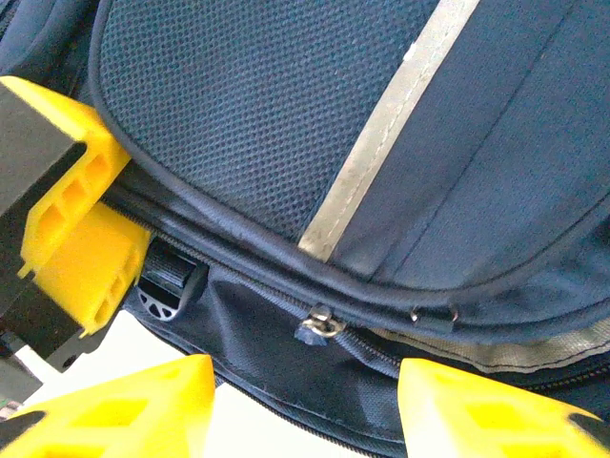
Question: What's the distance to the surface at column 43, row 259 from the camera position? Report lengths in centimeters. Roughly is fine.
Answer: Around 10 cm

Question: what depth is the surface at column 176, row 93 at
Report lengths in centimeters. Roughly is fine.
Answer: Around 10 cm

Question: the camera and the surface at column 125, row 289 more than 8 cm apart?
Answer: Yes

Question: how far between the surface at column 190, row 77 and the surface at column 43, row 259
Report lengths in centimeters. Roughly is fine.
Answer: Around 6 cm

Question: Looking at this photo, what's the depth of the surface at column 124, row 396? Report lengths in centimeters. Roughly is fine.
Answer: Around 7 cm

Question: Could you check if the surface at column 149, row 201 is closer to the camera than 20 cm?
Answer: Yes

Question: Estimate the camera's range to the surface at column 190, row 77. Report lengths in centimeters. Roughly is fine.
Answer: Around 10 cm

